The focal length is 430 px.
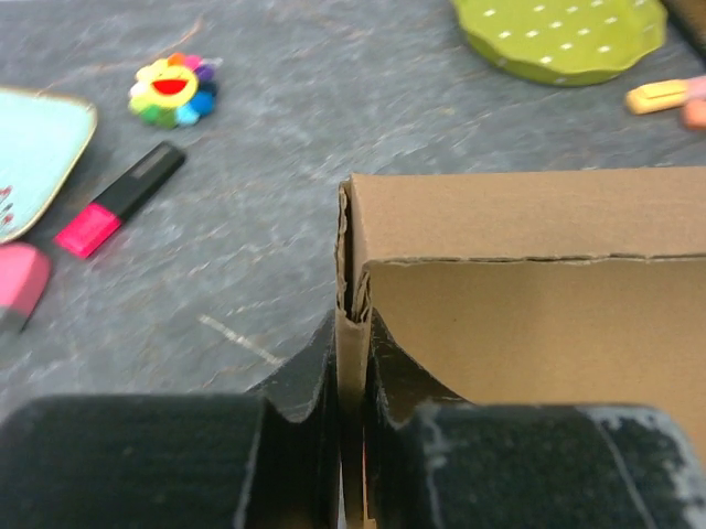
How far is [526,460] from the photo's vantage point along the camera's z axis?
32 millimetres

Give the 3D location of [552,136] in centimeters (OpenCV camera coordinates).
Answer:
(15.8, -10.6, 35.2)

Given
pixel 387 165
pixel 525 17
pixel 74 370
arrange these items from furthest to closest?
pixel 525 17, pixel 387 165, pixel 74 370

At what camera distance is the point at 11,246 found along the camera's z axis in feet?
0.895

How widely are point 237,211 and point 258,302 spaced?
0.246ft

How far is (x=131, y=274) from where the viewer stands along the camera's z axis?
0.939ft

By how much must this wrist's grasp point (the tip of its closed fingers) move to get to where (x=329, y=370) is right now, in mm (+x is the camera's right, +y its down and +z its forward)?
(-5, 4, -57)

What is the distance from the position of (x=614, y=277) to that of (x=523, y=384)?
0.054 metres

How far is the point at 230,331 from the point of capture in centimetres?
26.9

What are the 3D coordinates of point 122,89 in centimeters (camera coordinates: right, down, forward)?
(-20.4, -15.2, 37.0)

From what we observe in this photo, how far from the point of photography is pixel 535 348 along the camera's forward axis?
0.527ft

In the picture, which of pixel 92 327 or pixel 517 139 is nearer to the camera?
pixel 92 327

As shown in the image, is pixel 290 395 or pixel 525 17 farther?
pixel 525 17

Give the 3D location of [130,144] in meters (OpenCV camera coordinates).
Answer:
(-0.181, -0.096, 0.340)

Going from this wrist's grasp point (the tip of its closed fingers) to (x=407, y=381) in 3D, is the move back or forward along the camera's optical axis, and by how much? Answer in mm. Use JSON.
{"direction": "back", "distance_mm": 63}

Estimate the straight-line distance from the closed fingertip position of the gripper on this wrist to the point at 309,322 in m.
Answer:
0.128

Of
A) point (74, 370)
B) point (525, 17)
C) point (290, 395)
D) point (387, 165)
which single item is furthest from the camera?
point (525, 17)

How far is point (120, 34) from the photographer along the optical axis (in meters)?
0.405

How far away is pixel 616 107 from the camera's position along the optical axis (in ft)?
1.212

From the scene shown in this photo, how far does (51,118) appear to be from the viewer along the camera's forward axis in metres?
0.323

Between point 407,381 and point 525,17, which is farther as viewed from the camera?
point 525,17

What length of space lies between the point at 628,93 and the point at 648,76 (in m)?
0.046

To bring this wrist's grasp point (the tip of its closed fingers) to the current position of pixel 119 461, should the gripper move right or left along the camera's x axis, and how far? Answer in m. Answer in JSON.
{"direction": "left", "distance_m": 0.016}

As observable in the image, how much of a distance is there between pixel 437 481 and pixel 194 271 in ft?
0.926

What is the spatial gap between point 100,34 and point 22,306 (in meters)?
0.285

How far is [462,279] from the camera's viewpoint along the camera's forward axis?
0.511 feet

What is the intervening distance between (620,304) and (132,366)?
0.845 ft
